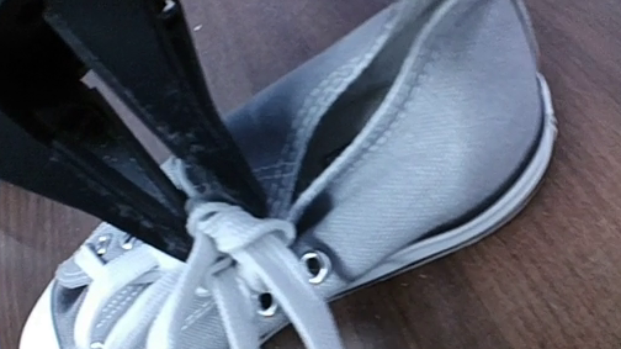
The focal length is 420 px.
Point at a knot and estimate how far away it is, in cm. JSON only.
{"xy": [229, 226], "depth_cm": 9.7}
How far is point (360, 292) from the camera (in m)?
0.138
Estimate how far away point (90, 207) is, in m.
0.088
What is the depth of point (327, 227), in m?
0.102
